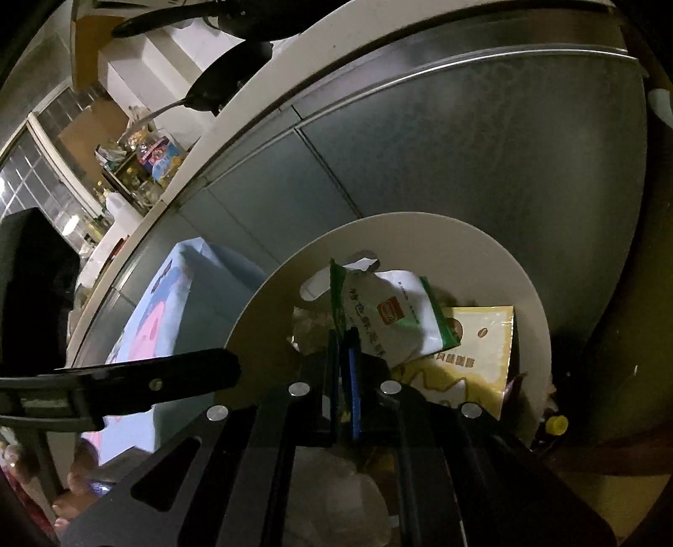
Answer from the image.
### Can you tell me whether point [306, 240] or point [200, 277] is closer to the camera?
Point [200, 277]

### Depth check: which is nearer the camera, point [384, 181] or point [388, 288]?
Point [388, 288]

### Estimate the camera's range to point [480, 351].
0.116 m

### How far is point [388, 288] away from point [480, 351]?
0.062 m

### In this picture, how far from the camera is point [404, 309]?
0.141 m

